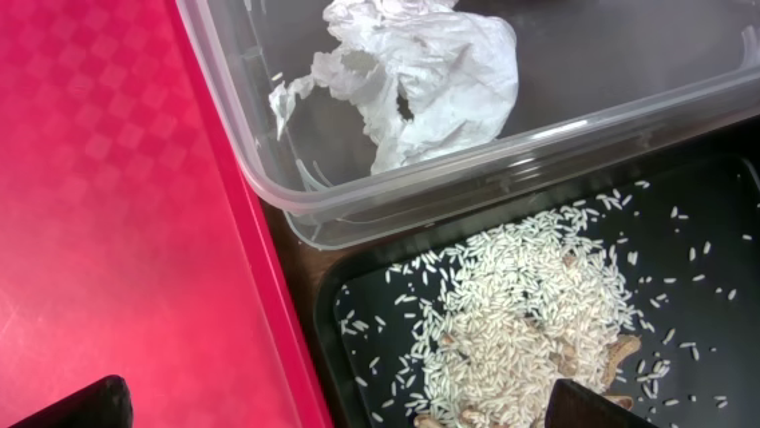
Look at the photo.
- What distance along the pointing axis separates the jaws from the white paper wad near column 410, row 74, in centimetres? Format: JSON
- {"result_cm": 12}
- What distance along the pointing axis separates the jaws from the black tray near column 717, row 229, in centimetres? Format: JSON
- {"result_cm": 14}
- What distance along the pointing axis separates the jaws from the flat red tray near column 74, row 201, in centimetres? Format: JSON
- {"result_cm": 14}
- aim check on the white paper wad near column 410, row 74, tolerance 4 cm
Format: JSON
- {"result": false}
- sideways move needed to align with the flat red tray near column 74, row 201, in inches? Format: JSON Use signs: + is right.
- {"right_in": -5}
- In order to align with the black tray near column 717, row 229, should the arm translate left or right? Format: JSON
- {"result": "right"}
